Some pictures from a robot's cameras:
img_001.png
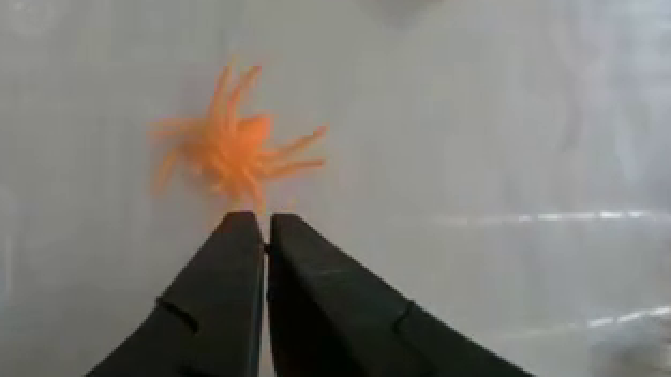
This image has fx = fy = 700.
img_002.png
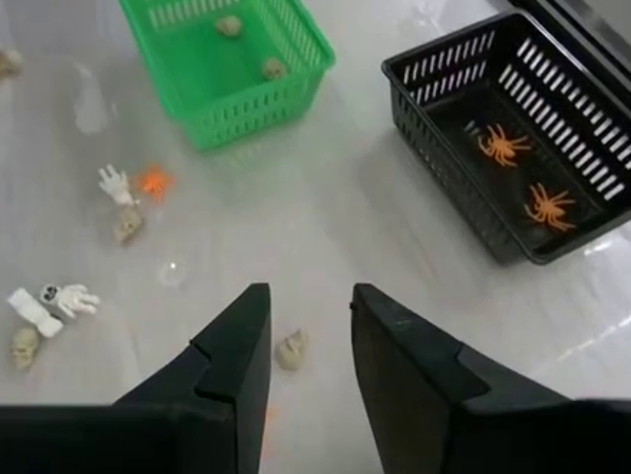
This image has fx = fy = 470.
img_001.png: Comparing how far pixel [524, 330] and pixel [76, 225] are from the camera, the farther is pixel [524, 330].
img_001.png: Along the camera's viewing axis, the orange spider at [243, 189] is five inches out.
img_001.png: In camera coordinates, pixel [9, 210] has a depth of five inches.
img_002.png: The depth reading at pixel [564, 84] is twelve inches.
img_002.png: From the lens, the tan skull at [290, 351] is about ten inches away.
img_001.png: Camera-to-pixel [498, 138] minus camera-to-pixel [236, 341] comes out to four inches.
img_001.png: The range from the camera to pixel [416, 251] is six inches.
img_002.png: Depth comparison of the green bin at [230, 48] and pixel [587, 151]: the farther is the green bin at [230, 48].
